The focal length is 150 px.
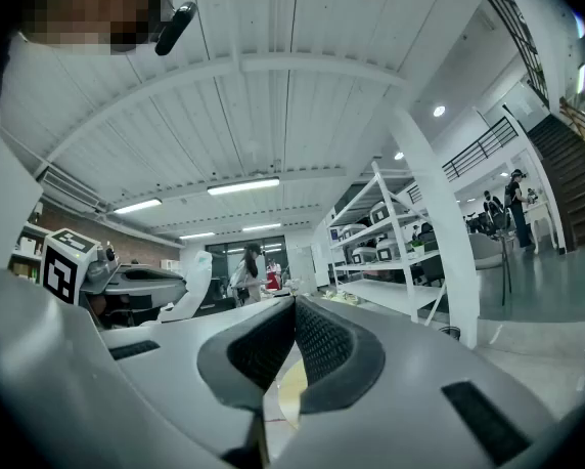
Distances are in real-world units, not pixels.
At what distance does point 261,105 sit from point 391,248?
2174mm

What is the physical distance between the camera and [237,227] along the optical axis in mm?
5057

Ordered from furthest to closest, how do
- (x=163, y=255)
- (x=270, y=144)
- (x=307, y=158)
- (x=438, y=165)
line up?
(x=163, y=255), (x=307, y=158), (x=270, y=144), (x=438, y=165)

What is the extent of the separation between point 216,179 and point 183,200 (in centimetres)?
114.2

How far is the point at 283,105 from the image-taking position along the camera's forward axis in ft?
4.73

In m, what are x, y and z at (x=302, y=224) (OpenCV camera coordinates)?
(0.340, -0.340, 5.390)

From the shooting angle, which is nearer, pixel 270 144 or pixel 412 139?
pixel 412 139

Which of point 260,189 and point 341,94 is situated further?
point 260,189

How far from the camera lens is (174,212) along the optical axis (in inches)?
137.12

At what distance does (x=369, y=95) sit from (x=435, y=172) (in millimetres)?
1205

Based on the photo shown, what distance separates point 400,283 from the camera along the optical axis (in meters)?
2.13

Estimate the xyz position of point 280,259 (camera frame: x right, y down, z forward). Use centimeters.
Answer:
(-39.9, 85.0, 521.2)

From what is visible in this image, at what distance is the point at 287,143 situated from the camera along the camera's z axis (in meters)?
2.06

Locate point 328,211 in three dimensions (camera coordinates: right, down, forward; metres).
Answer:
(1.096, -0.691, 4.543)

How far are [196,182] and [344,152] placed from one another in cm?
276.7

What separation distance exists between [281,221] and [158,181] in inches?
139.45

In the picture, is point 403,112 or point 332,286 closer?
point 403,112

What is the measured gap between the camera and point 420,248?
1.25 meters

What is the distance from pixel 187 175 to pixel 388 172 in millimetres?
3019

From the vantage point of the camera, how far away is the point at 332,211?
661.1 centimetres

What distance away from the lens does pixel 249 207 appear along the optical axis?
4.02 m

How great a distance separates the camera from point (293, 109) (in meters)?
1.49

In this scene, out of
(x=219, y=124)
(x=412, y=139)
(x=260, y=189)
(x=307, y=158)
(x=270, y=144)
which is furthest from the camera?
(x=260, y=189)
